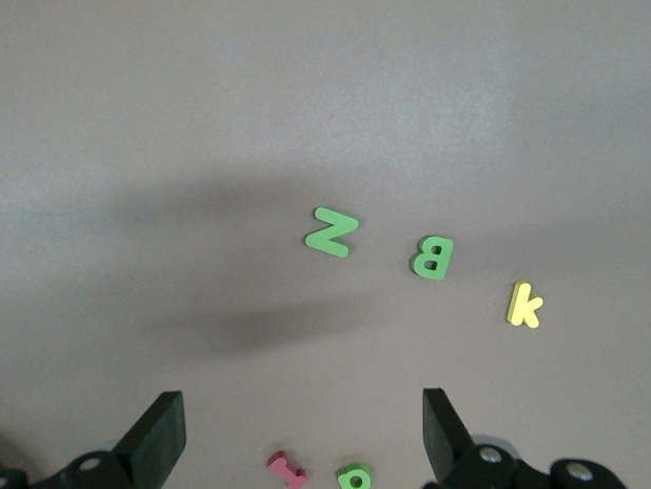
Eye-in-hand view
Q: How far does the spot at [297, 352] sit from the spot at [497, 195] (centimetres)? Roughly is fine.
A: 19 cm
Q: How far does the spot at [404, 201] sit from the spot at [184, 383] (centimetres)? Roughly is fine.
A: 22 cm
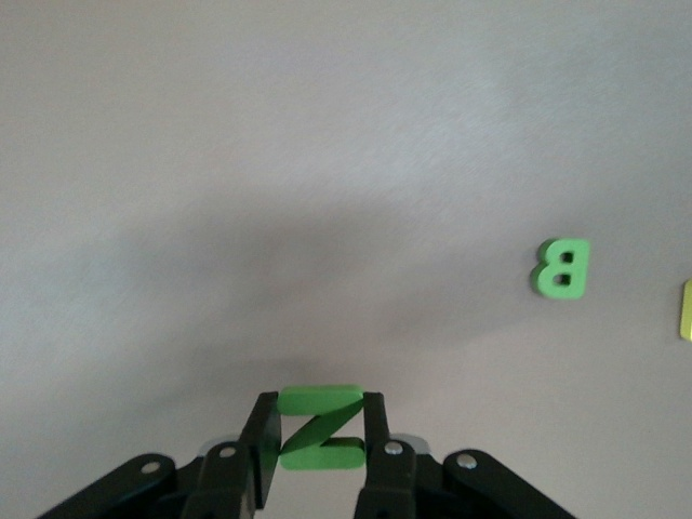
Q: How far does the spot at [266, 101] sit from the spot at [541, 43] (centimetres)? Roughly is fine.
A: 14 cm
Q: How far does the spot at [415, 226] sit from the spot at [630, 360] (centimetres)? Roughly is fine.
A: 14 cm
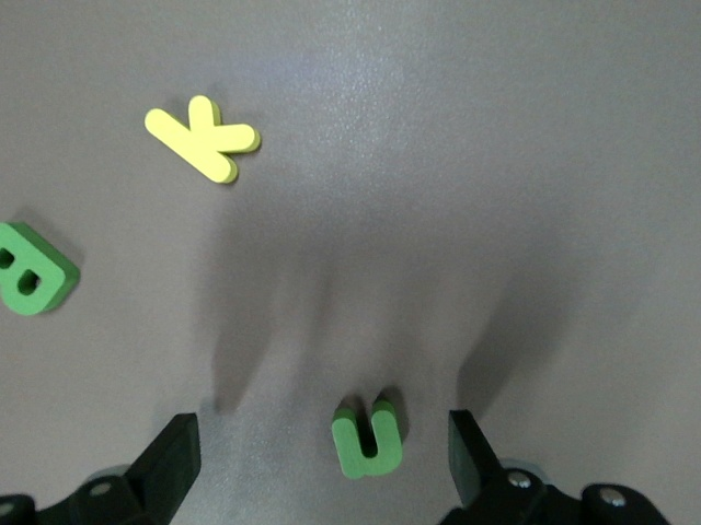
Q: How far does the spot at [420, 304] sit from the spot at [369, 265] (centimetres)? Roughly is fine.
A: 2 cm
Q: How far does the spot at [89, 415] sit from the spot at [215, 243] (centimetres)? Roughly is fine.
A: 9 cm
